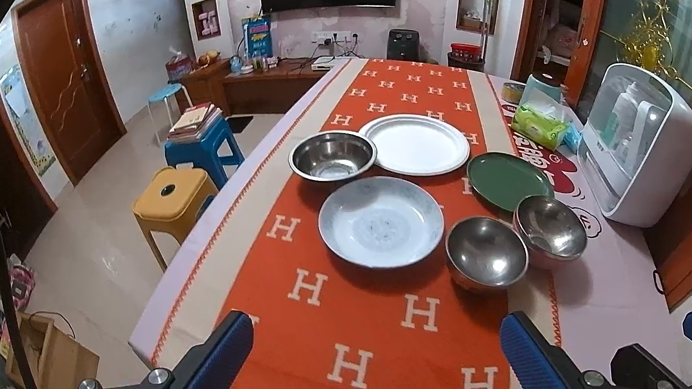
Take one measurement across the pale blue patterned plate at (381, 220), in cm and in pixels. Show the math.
Physical size ≈ 18.0 cm
Edges: (318, 223), (443, 223)
Size in the image = 443 - 318 = 125 px
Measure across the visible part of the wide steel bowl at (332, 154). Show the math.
Physical size ≈ 15.4 cm
Edges: (288, 160), (376, 152)
Size in the image = sqrt((376 - 288)^2 + (160 - 152)^2) = 88 px
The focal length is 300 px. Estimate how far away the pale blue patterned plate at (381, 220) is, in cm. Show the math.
Depth = focal length * physical size / size in the image = 300 * 18.0 / 125 = 43.2 cm
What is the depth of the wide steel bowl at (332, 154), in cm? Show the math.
Depth = focal length * physical size / size in the image = 300 * 15.4 / 88 = 52.5 cm
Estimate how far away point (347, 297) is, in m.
0.37
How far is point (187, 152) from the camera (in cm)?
115.5
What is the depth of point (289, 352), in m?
0.32
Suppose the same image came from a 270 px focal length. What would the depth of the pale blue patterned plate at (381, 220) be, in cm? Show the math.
Depth = focal length * physical size / size in the image = 270 * 18.0 / 125 = 38.9 cm
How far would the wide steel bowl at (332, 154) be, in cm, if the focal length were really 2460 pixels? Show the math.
Depth = focal length * physical size / size in the image = 2460 * 15.4 / 88 = 430.5 cm
